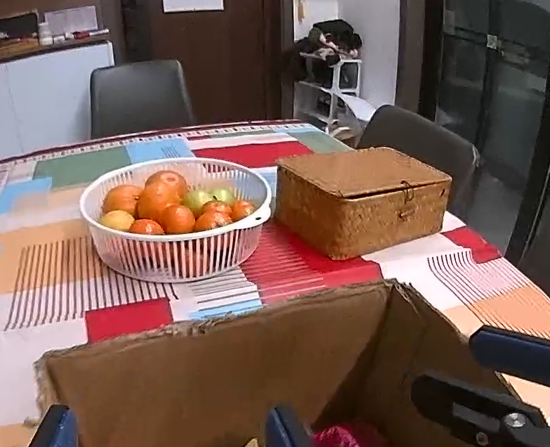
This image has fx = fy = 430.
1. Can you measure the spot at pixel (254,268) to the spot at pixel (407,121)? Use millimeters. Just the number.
609
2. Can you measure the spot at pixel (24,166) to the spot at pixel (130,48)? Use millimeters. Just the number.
1477
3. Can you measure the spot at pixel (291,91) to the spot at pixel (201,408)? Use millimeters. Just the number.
2335
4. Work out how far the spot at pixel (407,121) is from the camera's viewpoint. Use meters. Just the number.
0.96
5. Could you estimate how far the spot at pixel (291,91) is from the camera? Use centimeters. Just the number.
242
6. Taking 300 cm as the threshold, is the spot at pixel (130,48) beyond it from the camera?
nope
